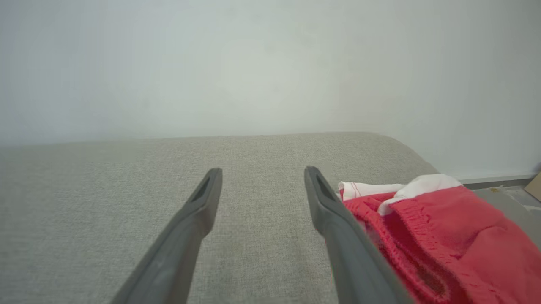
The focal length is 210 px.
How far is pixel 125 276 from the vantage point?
146 millimetres

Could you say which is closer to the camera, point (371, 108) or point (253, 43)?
point (253, 43)

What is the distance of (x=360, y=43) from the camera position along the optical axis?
42.7 cm

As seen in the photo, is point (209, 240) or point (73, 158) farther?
point (73, 158)

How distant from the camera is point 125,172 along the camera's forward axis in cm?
23.9

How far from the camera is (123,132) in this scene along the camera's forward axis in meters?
0.478

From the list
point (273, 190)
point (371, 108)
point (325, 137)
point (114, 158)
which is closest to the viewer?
point (273, 190)

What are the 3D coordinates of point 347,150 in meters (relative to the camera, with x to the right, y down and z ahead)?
(0.116, -0.028, 0.317)

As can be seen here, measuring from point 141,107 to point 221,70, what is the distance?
0.647 feet

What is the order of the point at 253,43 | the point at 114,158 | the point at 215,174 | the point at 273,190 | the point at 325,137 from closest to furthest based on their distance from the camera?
the point at 215,174, the point at 273,190, the point at 114,158, the point at 325,137, the point at 253,43

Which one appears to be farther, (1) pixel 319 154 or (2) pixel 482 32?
(2) pixel 482 32

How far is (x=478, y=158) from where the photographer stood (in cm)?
64.8

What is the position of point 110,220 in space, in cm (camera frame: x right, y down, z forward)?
(-14.5, 4.7, 18.3)

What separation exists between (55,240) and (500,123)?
967 millimetres

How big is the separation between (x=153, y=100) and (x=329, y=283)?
48.2cm

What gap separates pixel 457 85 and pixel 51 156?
0.813m

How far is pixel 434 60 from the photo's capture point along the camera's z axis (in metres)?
0.458

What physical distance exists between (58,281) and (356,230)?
0.201 meters

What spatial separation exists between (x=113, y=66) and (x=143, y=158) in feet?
0.917

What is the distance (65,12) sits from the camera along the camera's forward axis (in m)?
0.342

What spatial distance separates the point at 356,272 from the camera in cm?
6.2

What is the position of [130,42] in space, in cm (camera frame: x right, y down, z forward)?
(-27.0, -24.0, 38.3)

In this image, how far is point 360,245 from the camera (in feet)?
0.222
